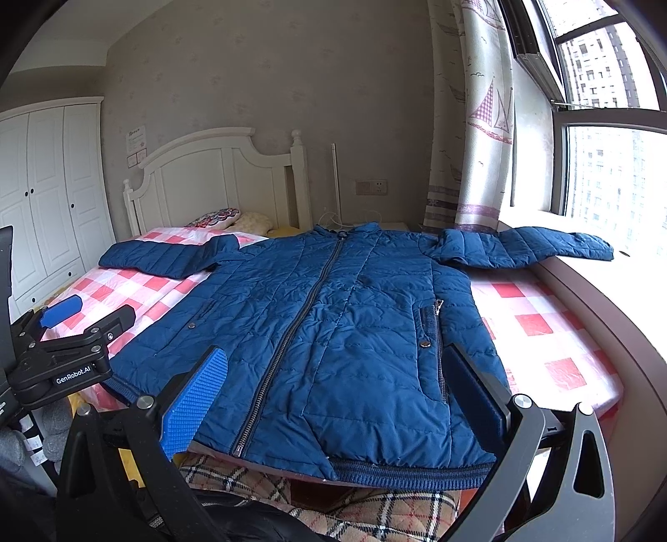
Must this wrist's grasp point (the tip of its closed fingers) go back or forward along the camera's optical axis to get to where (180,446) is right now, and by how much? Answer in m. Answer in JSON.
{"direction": "back", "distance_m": 0.071}

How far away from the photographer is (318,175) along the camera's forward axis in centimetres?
135.9

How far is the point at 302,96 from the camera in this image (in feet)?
3.848

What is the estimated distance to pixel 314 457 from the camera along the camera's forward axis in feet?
0.570

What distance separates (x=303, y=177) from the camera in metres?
1.329

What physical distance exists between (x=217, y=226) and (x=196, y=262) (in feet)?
2.152

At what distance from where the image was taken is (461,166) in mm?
947

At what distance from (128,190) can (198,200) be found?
0.805m

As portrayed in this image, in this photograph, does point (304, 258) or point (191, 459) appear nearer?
point (191, 459)

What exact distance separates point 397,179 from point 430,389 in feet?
4.196

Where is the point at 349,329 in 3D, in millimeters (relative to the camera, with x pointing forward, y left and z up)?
(320, -17, -69)

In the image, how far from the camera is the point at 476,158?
0.560 meters

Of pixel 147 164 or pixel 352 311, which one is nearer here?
pixel 352 311

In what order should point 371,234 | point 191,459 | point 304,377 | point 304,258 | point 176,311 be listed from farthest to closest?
point 371,234 > point 304,258 > point 176,311 > point 191,459 > point 304,377

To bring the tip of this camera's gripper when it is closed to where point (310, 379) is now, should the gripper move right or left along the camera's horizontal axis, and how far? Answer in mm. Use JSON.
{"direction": "left", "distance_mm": 26}

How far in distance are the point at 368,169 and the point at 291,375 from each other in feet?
4.201

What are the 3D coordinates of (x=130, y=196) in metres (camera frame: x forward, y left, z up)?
(1.521, 1.664, 0.642)

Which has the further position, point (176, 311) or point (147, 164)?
point (147, 164)

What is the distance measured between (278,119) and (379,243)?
110.8 centimetres

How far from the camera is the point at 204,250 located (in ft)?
2.070

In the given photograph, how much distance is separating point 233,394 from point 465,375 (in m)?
0.233

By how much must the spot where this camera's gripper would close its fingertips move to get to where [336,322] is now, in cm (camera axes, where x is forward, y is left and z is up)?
(21.0, 0.0, -2.6)

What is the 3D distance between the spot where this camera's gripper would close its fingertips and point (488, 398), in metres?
0.079

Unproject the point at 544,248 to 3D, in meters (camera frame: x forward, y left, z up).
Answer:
(0.392, -0.421, 0.054)

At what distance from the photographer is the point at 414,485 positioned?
14.2 cm

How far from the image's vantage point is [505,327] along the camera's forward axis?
0.318 meters

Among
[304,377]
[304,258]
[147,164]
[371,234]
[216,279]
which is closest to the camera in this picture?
[304,377]
